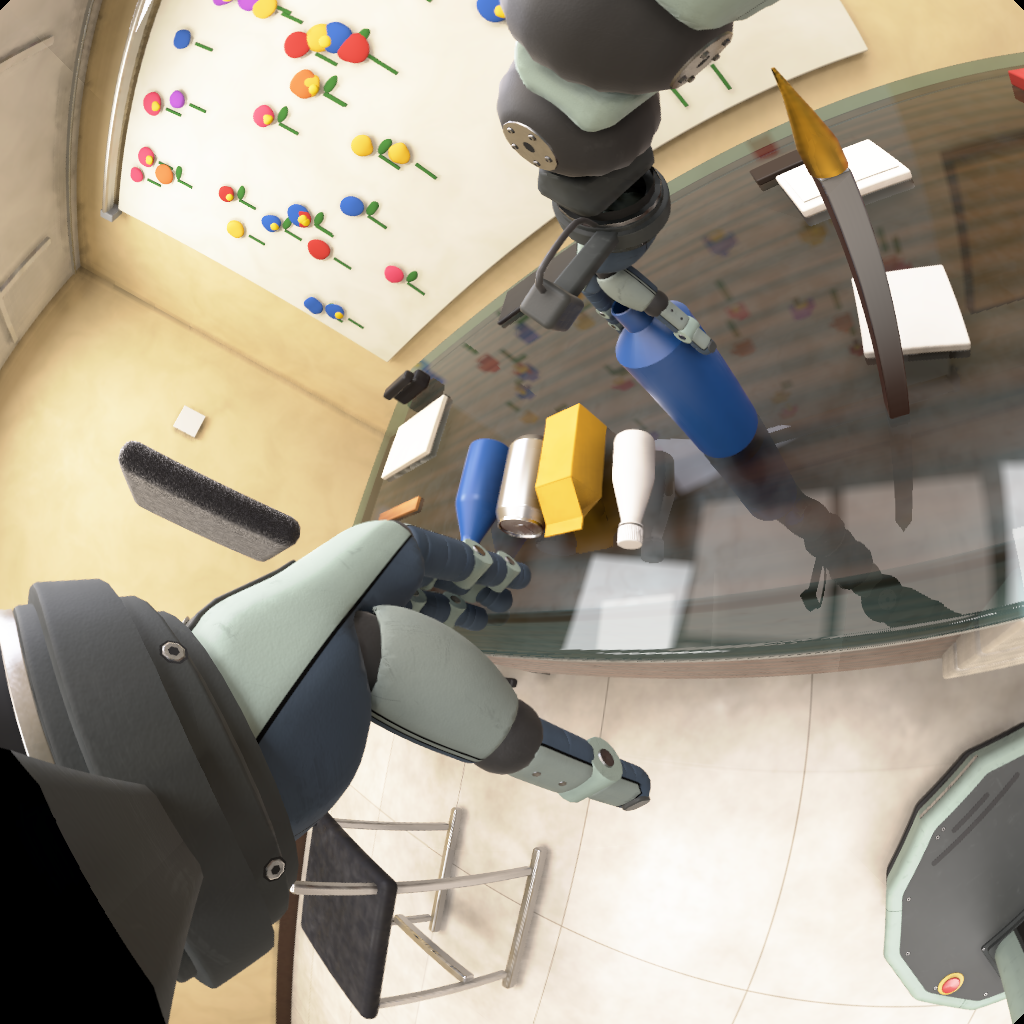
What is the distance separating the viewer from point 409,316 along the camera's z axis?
2124 millimetres

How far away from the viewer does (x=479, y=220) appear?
1547mm

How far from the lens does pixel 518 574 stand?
0.570ft

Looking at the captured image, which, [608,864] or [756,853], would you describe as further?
[608,864]

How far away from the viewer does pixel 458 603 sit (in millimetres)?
180

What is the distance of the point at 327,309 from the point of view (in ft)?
6.877

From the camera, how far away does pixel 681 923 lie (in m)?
0.664

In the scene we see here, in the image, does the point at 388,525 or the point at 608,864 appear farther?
the point at 608,864

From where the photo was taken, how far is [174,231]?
1536 mm

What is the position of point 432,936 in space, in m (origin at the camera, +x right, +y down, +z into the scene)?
(-0.322, 1.718, 1.124)

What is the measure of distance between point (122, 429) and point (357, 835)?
2.829 meters

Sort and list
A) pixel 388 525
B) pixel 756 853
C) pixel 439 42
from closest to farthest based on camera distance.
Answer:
1. pixel 388 525
2. pixel 756 853
3. pixel 439 42

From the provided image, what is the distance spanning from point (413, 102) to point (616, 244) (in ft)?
5.498

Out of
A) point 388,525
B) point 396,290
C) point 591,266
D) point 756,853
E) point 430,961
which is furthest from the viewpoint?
point 396,290

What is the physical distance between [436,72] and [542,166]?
1.630 metres

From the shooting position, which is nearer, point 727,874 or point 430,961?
point 727,874

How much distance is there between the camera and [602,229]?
0.185 m

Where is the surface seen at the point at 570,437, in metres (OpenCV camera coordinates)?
(0.065, -0.083, 0.475)

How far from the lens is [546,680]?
1.376 meters

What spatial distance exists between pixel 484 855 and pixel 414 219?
255.2 centimetres

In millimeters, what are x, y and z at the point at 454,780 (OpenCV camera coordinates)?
(-227, 1058, 1467)

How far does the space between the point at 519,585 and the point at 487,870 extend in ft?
5.134

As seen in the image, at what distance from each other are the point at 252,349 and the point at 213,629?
3299mm
